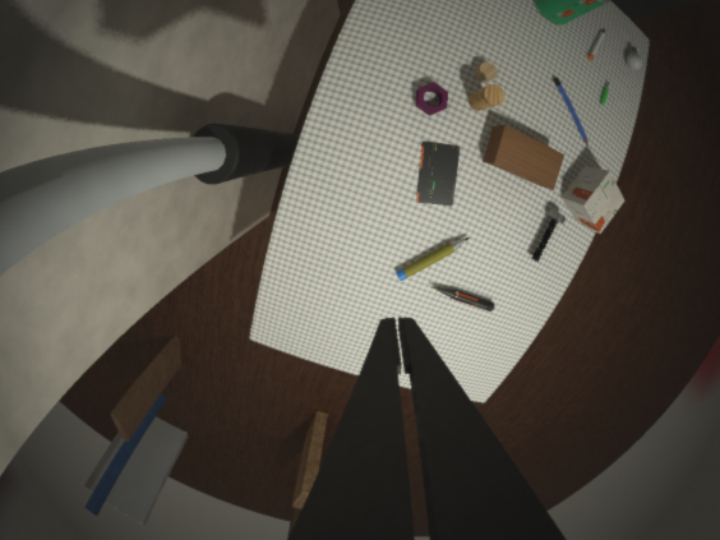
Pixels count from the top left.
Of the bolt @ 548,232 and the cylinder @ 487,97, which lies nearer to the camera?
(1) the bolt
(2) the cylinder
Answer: 2
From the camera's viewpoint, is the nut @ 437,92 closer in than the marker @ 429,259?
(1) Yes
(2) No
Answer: 1
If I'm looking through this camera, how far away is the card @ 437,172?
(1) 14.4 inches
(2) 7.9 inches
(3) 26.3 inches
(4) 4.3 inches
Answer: 1
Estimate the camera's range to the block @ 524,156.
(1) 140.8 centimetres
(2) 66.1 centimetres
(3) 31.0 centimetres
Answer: 3
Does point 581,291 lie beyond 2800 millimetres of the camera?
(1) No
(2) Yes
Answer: 1
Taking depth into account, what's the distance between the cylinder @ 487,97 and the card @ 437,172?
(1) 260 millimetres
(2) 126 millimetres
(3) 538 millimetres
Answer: 2
